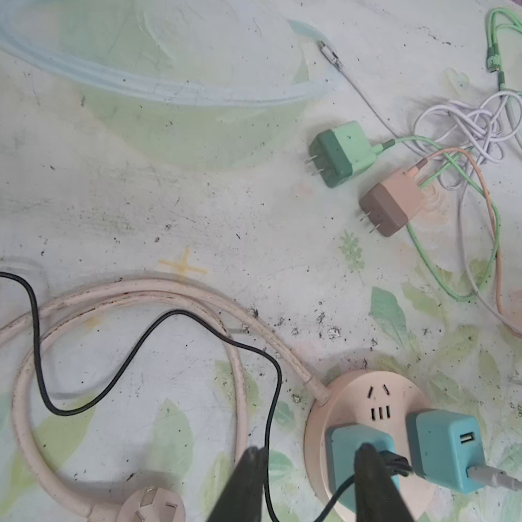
**Question:** Relative to my fingertips, how far to the side is the teal plug located at (342, 153) (meters)?
**Answer:** 0.030 metres to the right

**Question:** How much higher or lower than the tool line is the teal plug located at (342, 153), as seen by the wrist camera (meters)?
**Answer:** 0.033 metres up

**Question:** After a 0.57 metres push forward along its pointing axis, is the end effector still shy of the teal plug located at (342, 153)? Return a boolean.
**Answer:** false

